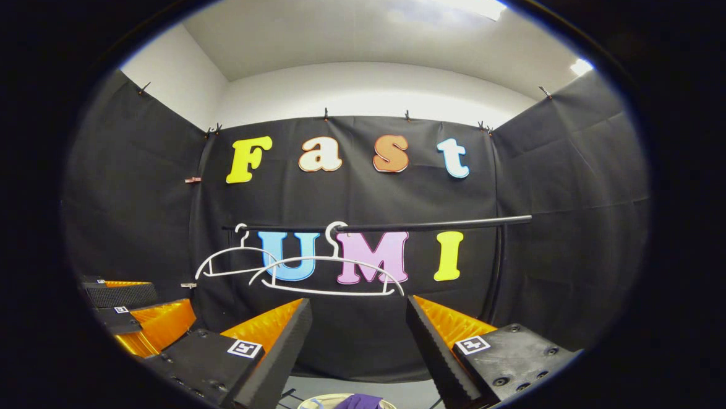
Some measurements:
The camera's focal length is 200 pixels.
Distance from camera: which is greater, the spot at pixel (414, 86) or the spot at pixel (363, 241)? Answer in JSON.
=> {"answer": "spot at pixel (414, 86)"}
Distance from camera: which is greater, the spot at pixel (321, 81) or the spot at pixel (326, 288)? Answer in JSON.
=> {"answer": "spot at pixel (321, 81)"}
Distance from camera: which is greater, the spot at pixel (444, 288) or the spot at pixel (344, 94)? Answer in JSON.
=> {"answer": "spot at pixel (344, 94)"}
Depth estimate for the spot at pixel (302, 281), please. In cm, please. Answer in JSON.
=> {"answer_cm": 86.4}
